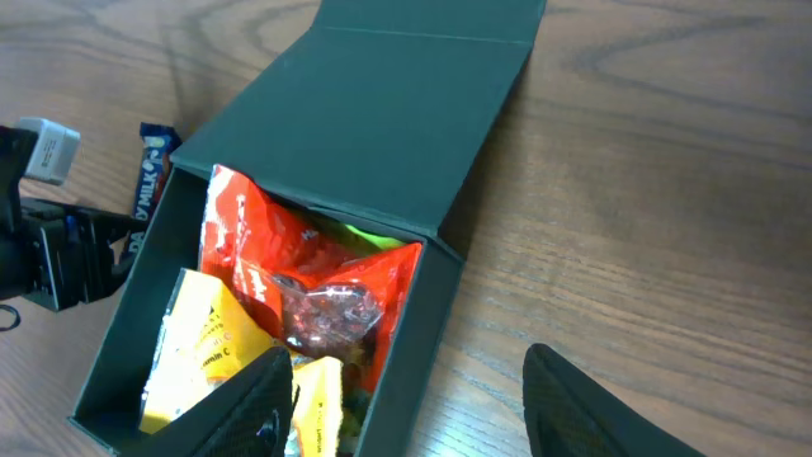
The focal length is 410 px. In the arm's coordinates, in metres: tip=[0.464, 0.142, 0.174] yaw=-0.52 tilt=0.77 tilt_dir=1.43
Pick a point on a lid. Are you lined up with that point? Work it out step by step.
Lid: at (353, 128)
Spot straight below the gripper: (499, 355)
Error right in the image ≈ -0.080 m
Error up in the image ≈ 0.142 m
Image right, in the arm's axes = (cos(yaw), sin(yaw)) = (cos(-0.52), sin(-0.52)) = (0.868, -0.497)
Image up, in the arm's axes = (-sin(yaw), cos(yaw)) = (0.497, 0.868)
Move = error right × image right + error up × image up = -0.080 × (0.868, -0.497) + 0.142 × (0.497, 0.868) = (0.001, 0.163) m
Target = tip + move = (0.464, 0.142) + (0.001, 0.163) = (0.465, 0.305) m
Length of the move = √(0.001² + 0.163²) = 0.163 m
Lined up (within 0.02 m)? 0.163 ≥ 0.02, so no
